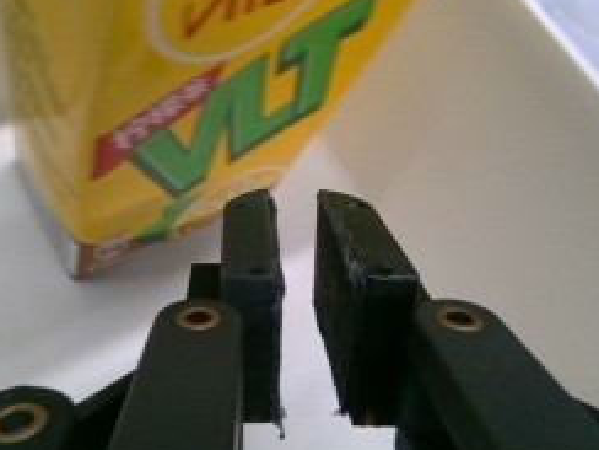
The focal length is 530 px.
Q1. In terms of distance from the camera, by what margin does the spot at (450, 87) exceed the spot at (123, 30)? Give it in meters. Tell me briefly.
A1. About 0.085 m further away.

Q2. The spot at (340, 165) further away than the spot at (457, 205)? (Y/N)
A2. Y.

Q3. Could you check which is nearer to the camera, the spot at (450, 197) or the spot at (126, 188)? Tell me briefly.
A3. The spot at (126, 188) is in front.

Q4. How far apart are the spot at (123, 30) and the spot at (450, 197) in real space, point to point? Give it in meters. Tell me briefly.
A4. The distance is about 0.118 m.

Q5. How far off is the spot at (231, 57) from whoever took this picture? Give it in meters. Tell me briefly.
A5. About 0.089 m.

